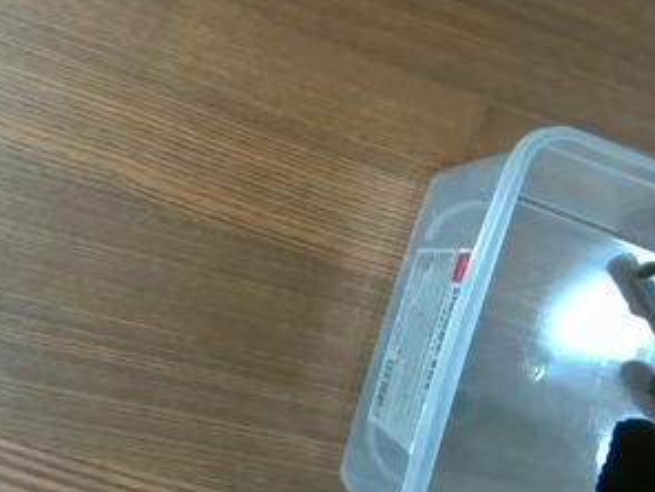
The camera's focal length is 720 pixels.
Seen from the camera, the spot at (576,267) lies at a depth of 0.389 m.
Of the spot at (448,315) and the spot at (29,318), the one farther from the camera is the spot at (29,318).
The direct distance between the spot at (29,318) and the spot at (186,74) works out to 0.132 m.
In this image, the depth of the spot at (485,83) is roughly 0.372 m.
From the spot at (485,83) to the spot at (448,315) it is 0.152 m.
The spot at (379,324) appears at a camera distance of 0.360 m.
